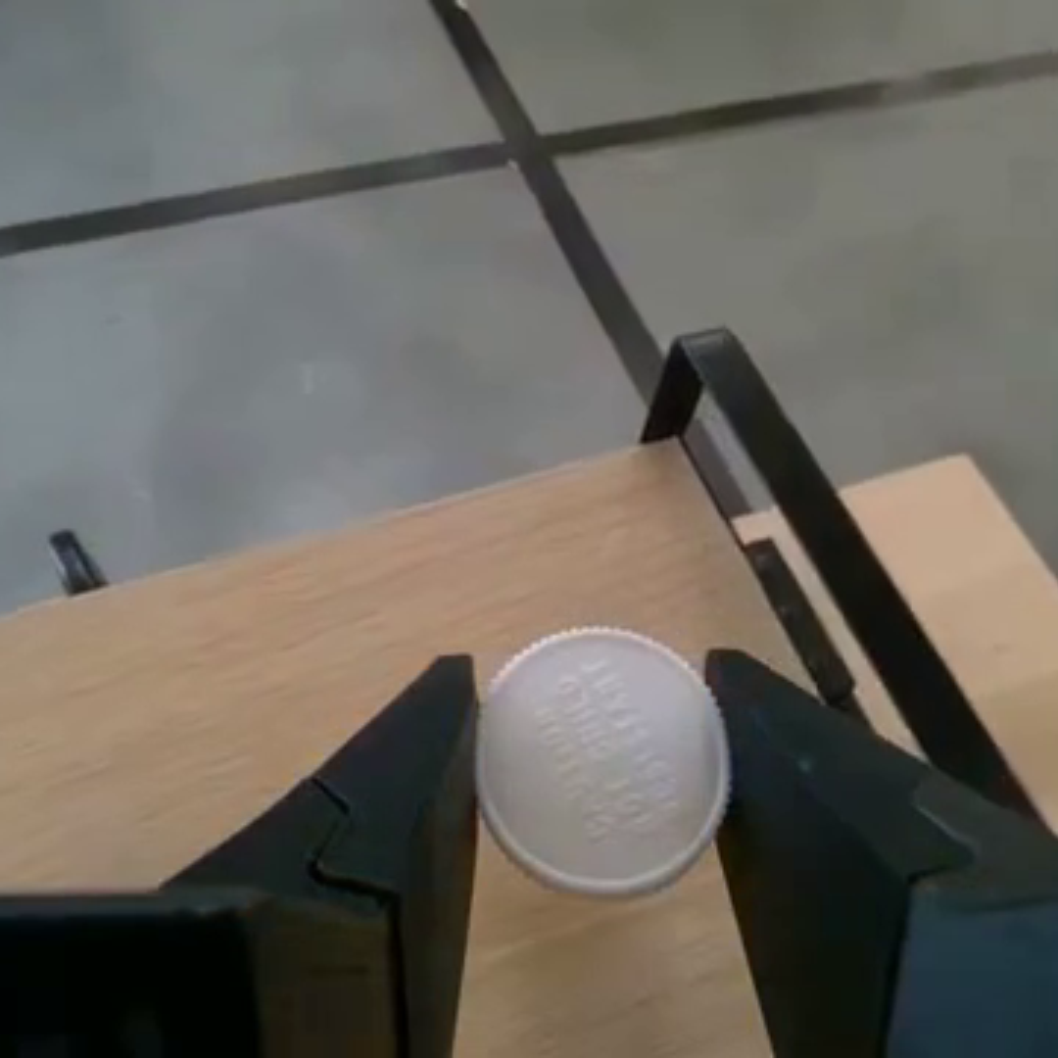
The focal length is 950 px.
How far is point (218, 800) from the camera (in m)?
0.158
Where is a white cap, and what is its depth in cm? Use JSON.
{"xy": [601, 747], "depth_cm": 9.4}
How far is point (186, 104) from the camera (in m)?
1.863
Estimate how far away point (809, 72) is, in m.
2.037
